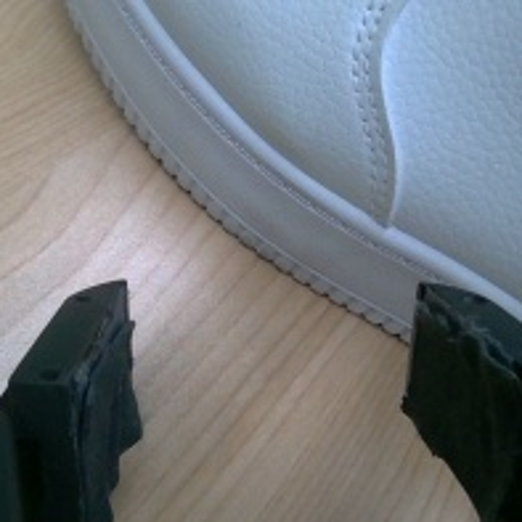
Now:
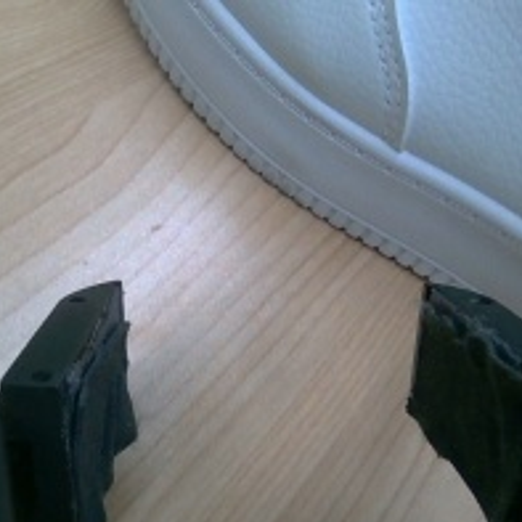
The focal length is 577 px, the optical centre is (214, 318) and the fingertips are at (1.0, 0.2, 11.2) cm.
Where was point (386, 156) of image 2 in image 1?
[371, 231]
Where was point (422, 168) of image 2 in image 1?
[411, 245]
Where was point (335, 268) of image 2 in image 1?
[322, 335]
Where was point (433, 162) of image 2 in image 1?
[422, 240]
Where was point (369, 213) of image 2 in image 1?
[354, 283]
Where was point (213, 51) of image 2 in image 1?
[181, 111]
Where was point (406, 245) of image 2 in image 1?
[393, 314]
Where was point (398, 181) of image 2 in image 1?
[385, 256]
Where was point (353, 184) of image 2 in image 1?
[336, 254]
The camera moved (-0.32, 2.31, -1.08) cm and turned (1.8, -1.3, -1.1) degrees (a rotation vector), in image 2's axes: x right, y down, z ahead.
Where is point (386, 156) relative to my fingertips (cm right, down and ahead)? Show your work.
Match in image 1: (371, 231)
Lens distortion: small
With the camera's turn undone = (371, 231) rotated by (-1.8, 1.3, 1.1) degrees = (386, 252)
Disparity in y = 252 − 156 = 96 px
Pixels from centre = 252 − 318 = -66 px
Depth = (focal length × move down − pixels from centre × move ahead) ÷ disparity = (577 × 2.31 − (-66) × (-1.08)) ÷ 96 = (1332.87 − 71.28) ÷ 96 = 1261.59 ÷ 96 = 13.1 cm
Right of the camera = (x − centre x) × depth ÷ focal length = (386 − 214) × 13.1 ÷ 577 = 3.9 cm
Down from the camera = (y − centre y) × depth ÷ focal length = (156 − 318) × 13.1 ÷ 577 = -3.7 cm
Offset = (right, down, depth) − fingertips = (3.9, -3.7, 13.1) − (1.0, 0.2, 11.2) = (2.9, -3.9, 1.9) cm
Between the fingers? no
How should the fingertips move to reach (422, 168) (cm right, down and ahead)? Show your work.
Match in image 1: (411, 245)
Lens distortion: small
With the camera's turn undone = (411, 245) rotated by (-1.8, 1.3, 1.1) degrees = (426, 267)
Disparity in y = 267 − 168 = 99 px
Pixels from centre = 267 − 318 = -51 px
Depth = (focal length × move down − pixels from centre × move ahead) ÷ disparity = (577 × 2.31 − (-51) × (-1.08)) ÷ 99 = (1332.87 − 55.08) ÷ 99 = 1277.79 ÷ 99 = 12.9 cm
Right of the camera = (x − centre x) × depth ÷ focal length = (422 − 214) × 12.9 ÷ 577 = 4.7 cm
Down from the camera = (y − centre y) × depth ÷ focal length = (168 − 318) × 12.9 ÷ 577 = -3.4 cm
Offset = (right, down, depth) − fingertips = (4.7, -3.4, 12.9) − (1.0, 0.2, 11.2) = (3.7, -3.6, 1.7) cm
Between the fingers? no
